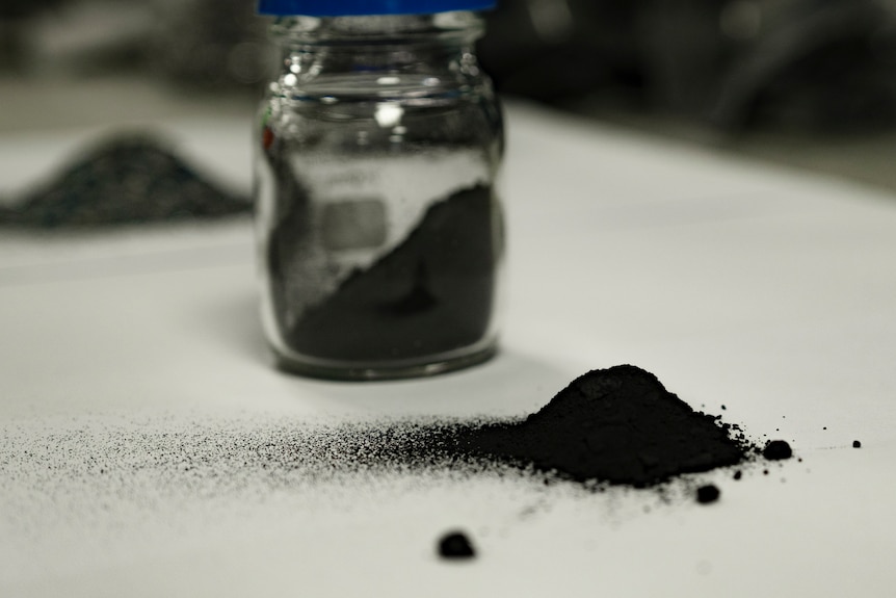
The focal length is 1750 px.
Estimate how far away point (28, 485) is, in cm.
35.5
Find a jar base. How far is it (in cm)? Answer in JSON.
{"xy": [383, 367], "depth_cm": 40.3}
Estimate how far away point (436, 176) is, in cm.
40.8
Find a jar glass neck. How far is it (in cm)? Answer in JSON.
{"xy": [379, 30], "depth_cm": 39.6}
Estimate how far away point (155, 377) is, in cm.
42.0
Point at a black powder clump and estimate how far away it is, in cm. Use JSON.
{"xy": [610, 434], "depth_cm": 35.1}
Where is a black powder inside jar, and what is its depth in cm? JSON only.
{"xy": [401, 289], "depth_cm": 39.9}
